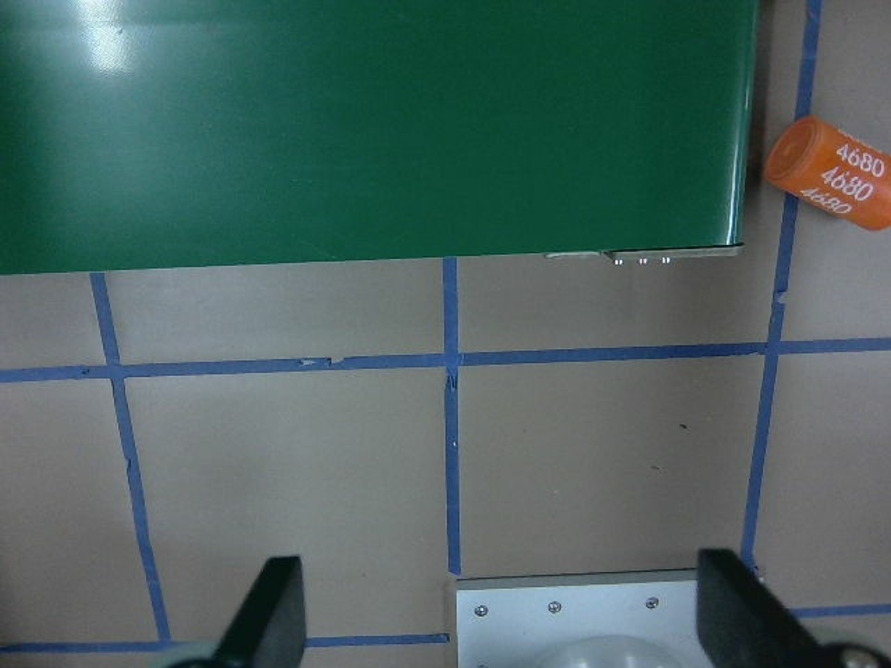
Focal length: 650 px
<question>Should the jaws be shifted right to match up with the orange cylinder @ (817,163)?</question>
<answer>yes</answer>
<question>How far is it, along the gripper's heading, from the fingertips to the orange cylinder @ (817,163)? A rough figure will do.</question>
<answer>Estimated 0.26 metres.</answer>
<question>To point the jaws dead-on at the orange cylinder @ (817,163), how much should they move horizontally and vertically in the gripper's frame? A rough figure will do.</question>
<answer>Shift 0.22 metres to the right and 0.14 metres up.</answer>
